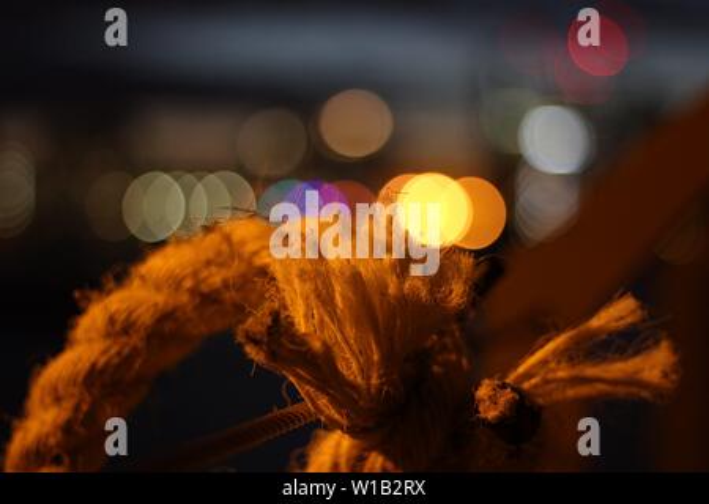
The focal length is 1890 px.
How far off is the rope knot at (506, 411) from the spot at (341, 248) (mm)?
81

How far off is the spot at (429, 237) from the spot at (274, 295) (mm)?
58

Need depth of the rope knot at (506, 411) from the camera. In mm, please.
638

Find the distance between the spot at (341, 248) and the camera. In mm, please.
658

Checking: how far is the spot at (274, 295) from my camera right now (mm)?
657

